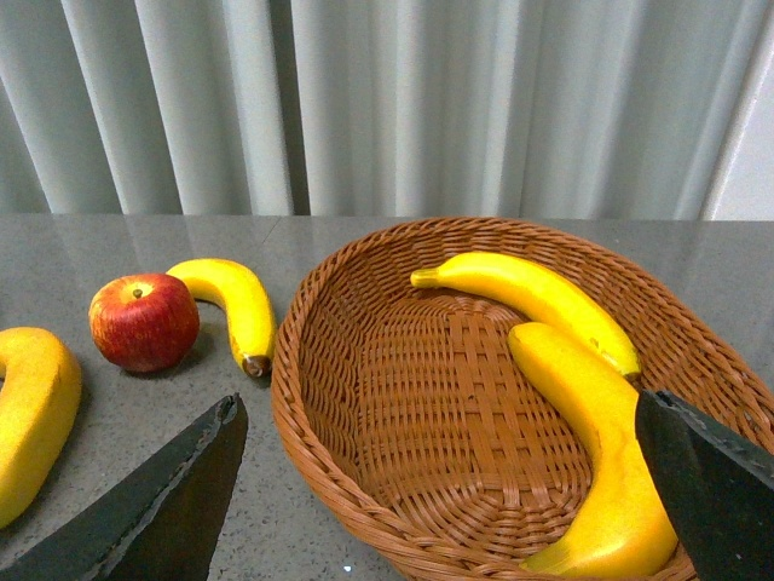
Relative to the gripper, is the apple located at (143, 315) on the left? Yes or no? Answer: Yes.
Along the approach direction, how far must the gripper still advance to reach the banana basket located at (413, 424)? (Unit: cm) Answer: Approximately 14.0 centimetres.
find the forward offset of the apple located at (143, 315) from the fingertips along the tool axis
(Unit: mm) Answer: Approximately 201 millimetres.
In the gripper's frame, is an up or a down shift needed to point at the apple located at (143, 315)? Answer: Down.
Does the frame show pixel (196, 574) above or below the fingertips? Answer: Below.
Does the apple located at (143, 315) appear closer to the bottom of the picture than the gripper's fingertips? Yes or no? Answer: No.
